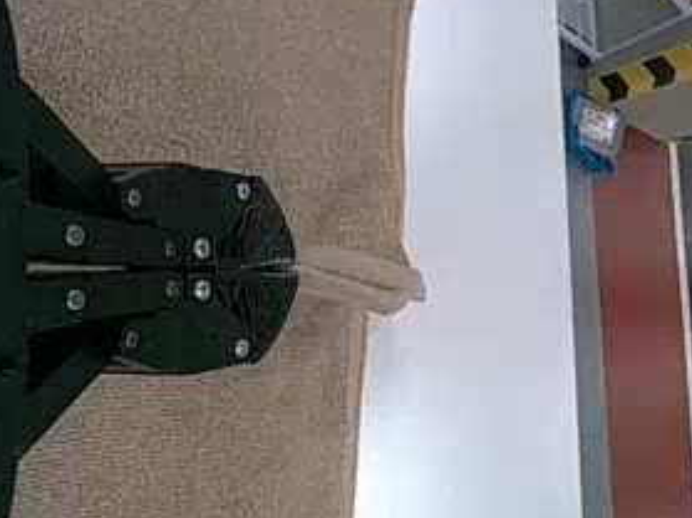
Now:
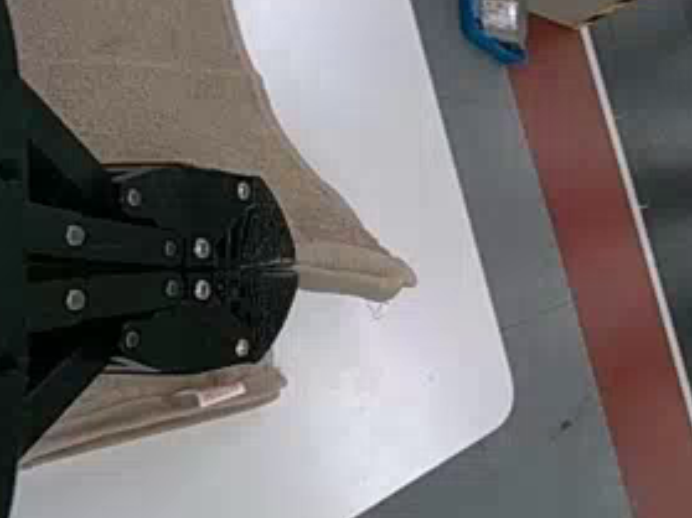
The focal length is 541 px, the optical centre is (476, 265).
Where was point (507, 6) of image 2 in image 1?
[606, 118]
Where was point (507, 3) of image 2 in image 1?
[607, 116]
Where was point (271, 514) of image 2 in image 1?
out of view
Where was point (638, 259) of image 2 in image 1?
[680, 389]
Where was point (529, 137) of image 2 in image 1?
[599, 248]
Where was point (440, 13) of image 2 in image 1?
hidden
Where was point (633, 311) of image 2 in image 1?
[665, 445]
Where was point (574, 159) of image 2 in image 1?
[637, 276]
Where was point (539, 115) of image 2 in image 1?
[613, 226]
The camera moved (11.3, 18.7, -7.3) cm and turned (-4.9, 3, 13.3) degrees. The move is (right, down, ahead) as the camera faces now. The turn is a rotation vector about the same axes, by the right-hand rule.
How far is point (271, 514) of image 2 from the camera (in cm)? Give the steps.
In image 1: out of view, so can't triangulate
Depth ≈ 33.4 cm
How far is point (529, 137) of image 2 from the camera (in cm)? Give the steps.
In image 1: (599, 248)
Lens distortion: small
With the camera's turn undone = (599, 248) rotated by (4.9, -3, -13.3) degrees = (558, 178)
Shift in y = 178 − 137 = 41 px
Pixels from centre = 178 − 265 = -87 px
Depth = (focal length × move down − pixels from centre × move ahead) ÷ shift = (541 × 18.7 − (-87) × (-7.3)) ÷ 41 = (10116.7 − 635.1) ÷ 41 = 9481.6 ÷ 41 = 231.3 cm
